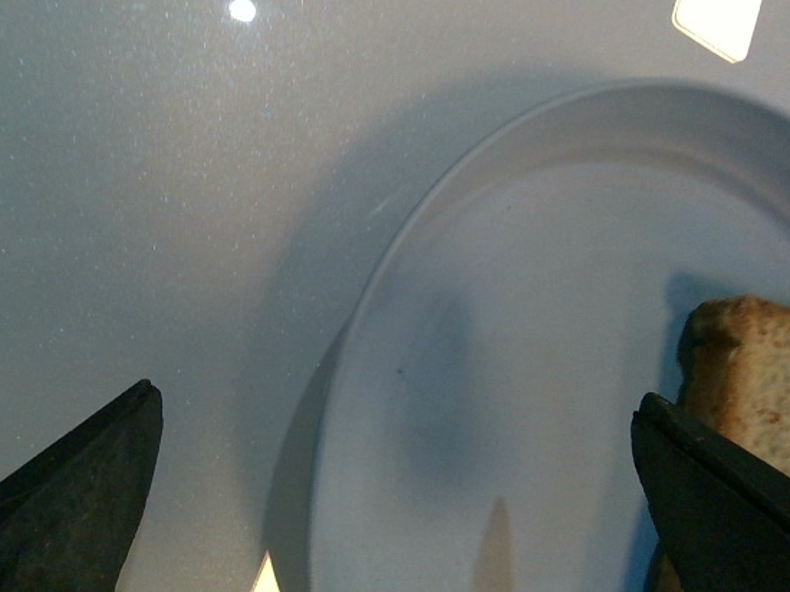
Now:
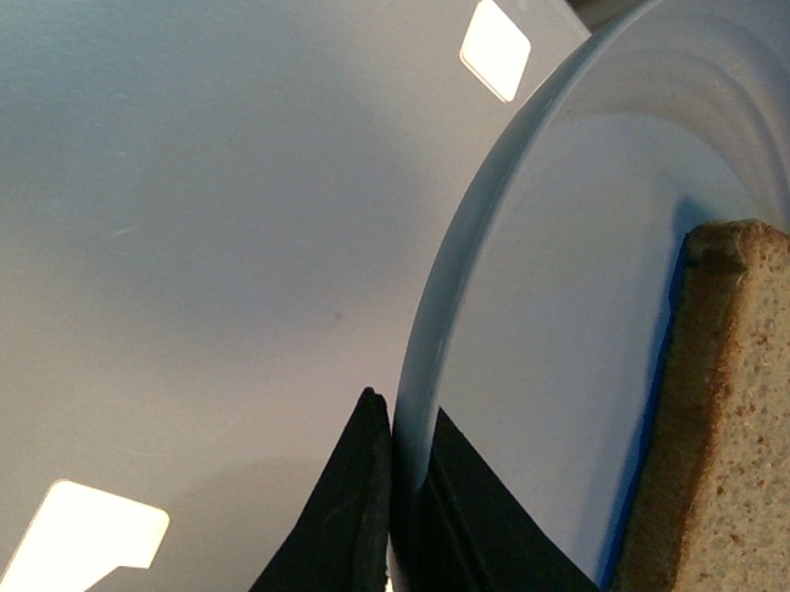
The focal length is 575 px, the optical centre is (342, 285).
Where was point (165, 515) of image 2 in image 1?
out of view
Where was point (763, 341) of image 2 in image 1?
moved
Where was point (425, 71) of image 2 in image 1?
out of view
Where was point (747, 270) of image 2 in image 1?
moved
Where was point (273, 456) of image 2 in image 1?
out of view
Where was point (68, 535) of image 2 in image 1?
out of view
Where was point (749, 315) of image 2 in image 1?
moved
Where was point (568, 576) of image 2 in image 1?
on the gripper
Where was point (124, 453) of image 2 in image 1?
out of view
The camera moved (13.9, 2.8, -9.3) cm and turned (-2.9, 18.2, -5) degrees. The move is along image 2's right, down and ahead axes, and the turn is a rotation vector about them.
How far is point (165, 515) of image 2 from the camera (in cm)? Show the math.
Match in image 1: out of view, so can't triangulate
Estimated depth ~ 28.9 cm
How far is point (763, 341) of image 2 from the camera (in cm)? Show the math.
Match in image 1: it moved, so can't triangulate
Estimated depth ~ 14.6 cm
